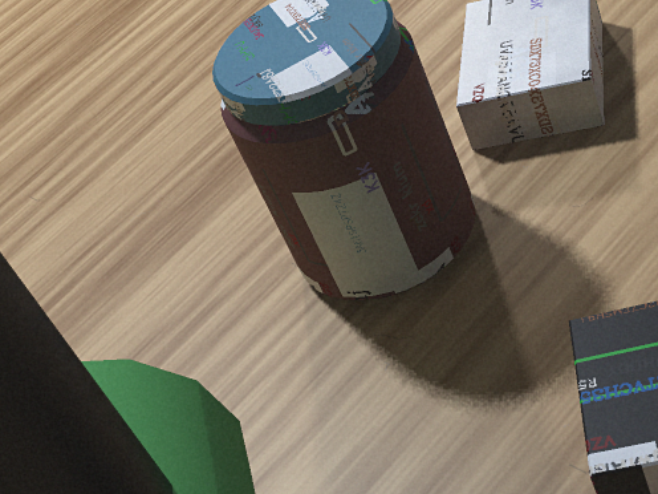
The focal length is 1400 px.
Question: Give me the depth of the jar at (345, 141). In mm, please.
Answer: 581 millimetres

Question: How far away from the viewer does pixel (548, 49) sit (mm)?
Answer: 690 millimetres

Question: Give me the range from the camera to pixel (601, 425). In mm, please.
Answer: 455 millimetres

